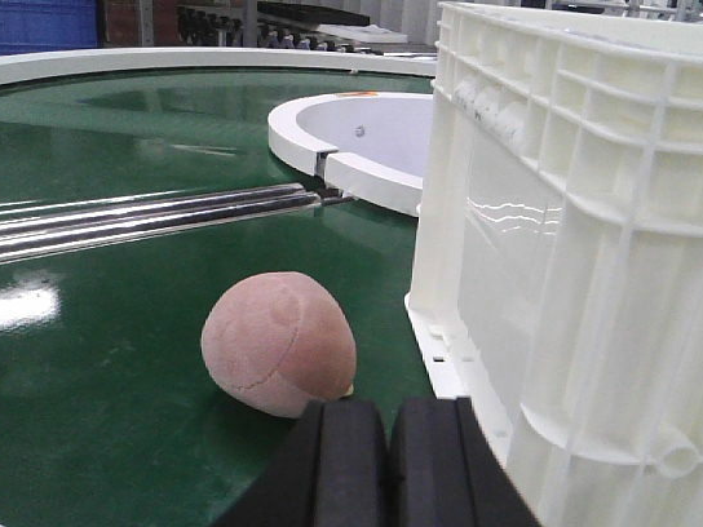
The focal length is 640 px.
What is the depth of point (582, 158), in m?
0.21
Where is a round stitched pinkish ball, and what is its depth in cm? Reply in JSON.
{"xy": [277, 336], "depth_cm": 33.0}
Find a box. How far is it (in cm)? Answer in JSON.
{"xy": [613, 287], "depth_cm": 21.5}
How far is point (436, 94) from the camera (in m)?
0.42
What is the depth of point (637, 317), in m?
0.22
